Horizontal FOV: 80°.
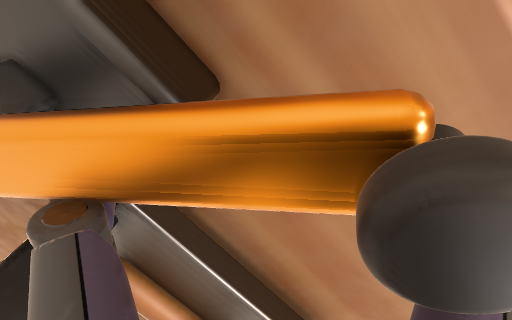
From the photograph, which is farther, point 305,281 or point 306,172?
point 305,281

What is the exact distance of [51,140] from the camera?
7.5 cm

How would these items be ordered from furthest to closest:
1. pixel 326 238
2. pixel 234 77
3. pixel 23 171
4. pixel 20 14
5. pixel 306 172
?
pixel 326 238
pixel 234 77
pixel 20 14
pixel 23 171
pixel 306 172

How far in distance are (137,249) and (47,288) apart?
0.645 feet

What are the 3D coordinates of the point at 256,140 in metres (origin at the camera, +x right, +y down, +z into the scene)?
(0.000, -0.004, 0.060)

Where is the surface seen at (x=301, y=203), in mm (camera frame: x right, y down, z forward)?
(10, 9, 66)

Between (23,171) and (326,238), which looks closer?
(23,171)

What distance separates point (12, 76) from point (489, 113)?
239 millimetres

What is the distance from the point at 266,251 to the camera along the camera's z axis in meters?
0.26

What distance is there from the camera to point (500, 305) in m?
0.04

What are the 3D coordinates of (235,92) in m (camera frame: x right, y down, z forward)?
(-0.013, -0.041, 0.186)

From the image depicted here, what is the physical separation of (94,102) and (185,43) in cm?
6.1

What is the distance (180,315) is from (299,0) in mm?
258

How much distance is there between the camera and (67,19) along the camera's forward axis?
13.2 centimetres

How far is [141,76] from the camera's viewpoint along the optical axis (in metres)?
0.14

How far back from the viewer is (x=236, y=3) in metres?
0.16

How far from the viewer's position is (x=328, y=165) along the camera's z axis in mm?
59

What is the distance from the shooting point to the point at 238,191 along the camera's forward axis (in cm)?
6.9

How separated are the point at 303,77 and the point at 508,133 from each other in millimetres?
112

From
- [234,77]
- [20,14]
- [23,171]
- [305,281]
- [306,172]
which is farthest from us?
[305,281]

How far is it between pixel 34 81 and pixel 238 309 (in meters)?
0.22

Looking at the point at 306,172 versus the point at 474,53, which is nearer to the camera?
the point at 306,172

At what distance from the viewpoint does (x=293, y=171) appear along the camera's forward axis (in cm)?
6.2
